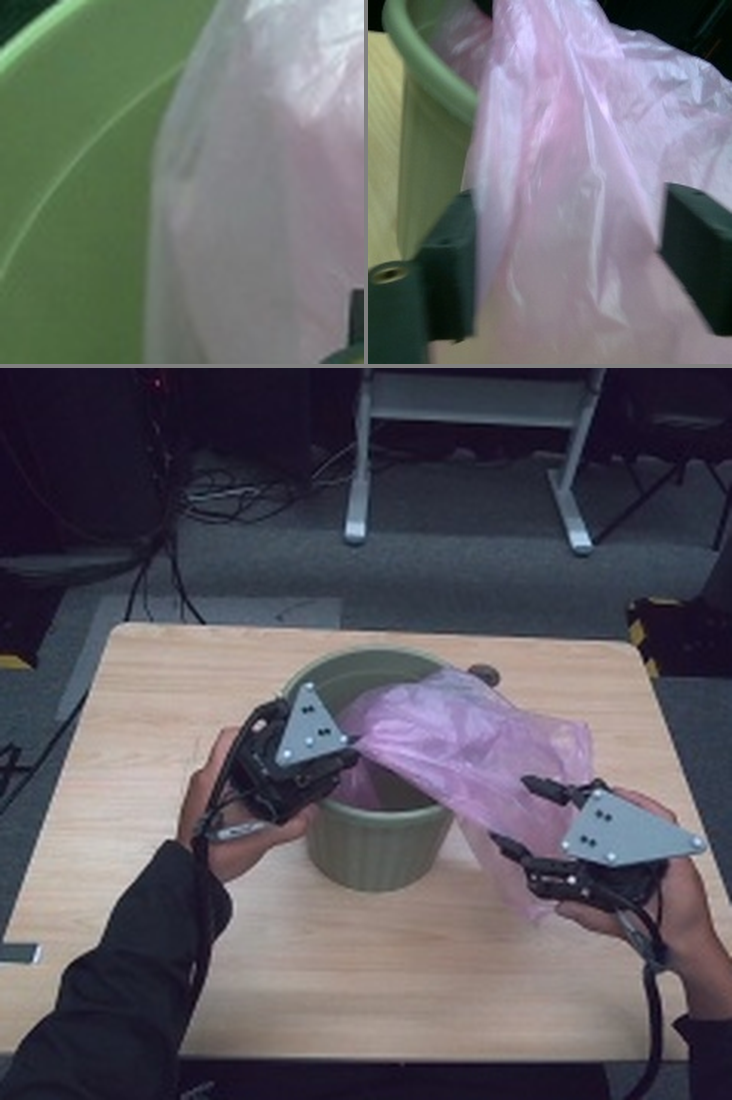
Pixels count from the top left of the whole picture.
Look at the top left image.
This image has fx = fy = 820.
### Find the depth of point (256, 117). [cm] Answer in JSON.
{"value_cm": 15.1}

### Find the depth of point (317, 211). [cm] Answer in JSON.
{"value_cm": 13.5}

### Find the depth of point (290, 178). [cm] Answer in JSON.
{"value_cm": 14.2}

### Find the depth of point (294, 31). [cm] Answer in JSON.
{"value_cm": 14.7}

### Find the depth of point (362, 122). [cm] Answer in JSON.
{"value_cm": 12.8}

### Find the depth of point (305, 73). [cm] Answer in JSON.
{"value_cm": 14.1}

